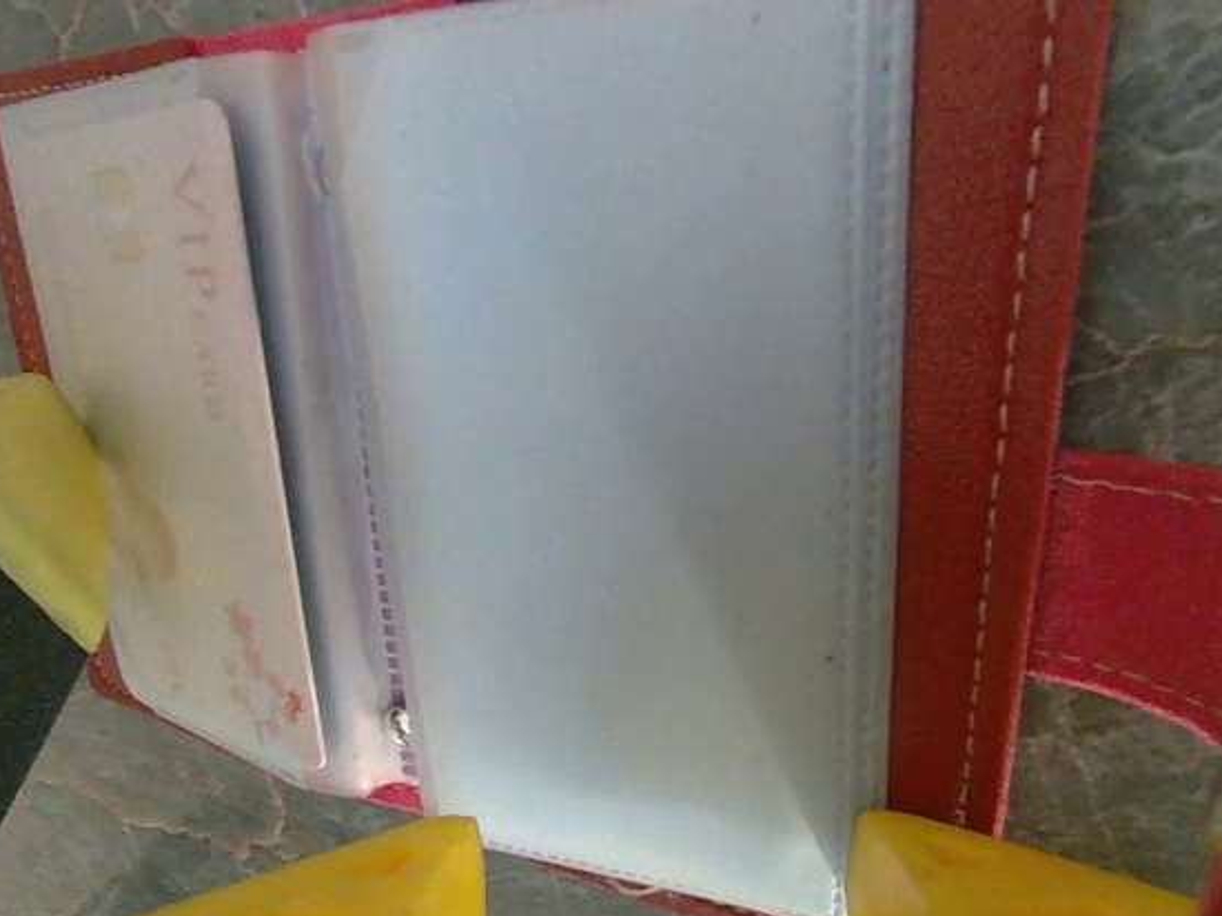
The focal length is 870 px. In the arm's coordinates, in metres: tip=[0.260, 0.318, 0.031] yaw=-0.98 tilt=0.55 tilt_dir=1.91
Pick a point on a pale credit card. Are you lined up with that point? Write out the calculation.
Pale credit card: pixel (129, 200)
Where the gripper would land: (689, 825)
Offset right in the image ≈ -0.080 m
Offset up in the image ≈ 0.068 m
Image right, in the arm's axes = (cos(yaw), sin(yaw)) = (cos(-0.98), sin(-0.98)) = (0.557, -0.830)
Image up, in the arm's axes = (-sin(yaw), cos(yaw)) = (0.830, 0.557)
Move = offset right · image right + offset up · image up = -0.080 · (0.557, -0.830) + 0.068 · (0.830, 0.557) = (0.012, 0.104) m
Goal = tip + move = (0.260, 0.318) + (0.012, 0.104) = (0.272, 0.422) m
Length of the move = √(0.012² + 0.104²) = 0.105 m
Lined up (within 0.02 m)? 0.105 ≥ 0.02, so no
